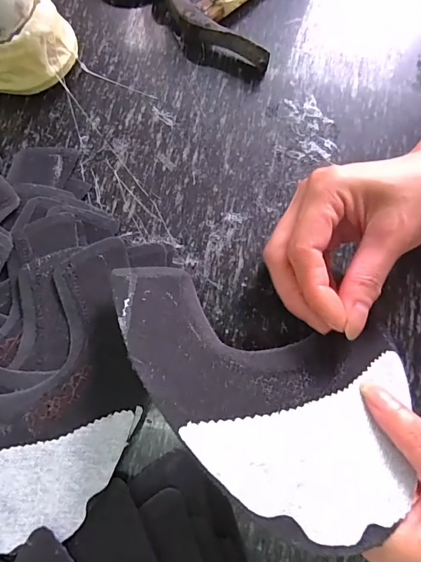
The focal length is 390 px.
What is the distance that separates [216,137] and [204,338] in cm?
18.5

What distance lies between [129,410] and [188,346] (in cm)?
7.5

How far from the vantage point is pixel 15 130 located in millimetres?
321

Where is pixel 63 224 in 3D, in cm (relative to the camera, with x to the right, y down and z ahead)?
(-11.0, -4.3, 28.0)

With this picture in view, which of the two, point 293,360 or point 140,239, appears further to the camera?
point 140,239

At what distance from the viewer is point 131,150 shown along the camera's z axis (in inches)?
12.50

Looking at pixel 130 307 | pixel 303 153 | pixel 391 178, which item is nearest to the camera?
pixel 391 178

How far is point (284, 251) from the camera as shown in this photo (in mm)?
219

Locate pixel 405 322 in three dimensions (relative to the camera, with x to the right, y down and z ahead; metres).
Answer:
(0.138, 0.027, 0.294)

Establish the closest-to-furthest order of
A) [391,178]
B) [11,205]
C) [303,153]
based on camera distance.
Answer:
[391,178] → [11,205] → [303,153]

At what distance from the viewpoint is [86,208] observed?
0.30m

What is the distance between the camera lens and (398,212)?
0.676 ft

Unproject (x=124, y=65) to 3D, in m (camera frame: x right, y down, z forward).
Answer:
(-0.081, -0.204, 0.339)

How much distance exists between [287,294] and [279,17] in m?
0.30

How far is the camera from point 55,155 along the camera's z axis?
1.028 feet

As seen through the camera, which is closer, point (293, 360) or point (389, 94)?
point (293, 360)

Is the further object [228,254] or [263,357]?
[228,254]

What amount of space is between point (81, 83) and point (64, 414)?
0.28 meters

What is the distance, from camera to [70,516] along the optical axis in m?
0.25

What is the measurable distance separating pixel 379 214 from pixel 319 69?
20.5 centimetres

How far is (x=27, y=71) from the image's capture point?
0.30 meters

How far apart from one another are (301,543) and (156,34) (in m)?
0.40

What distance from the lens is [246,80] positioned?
337mm
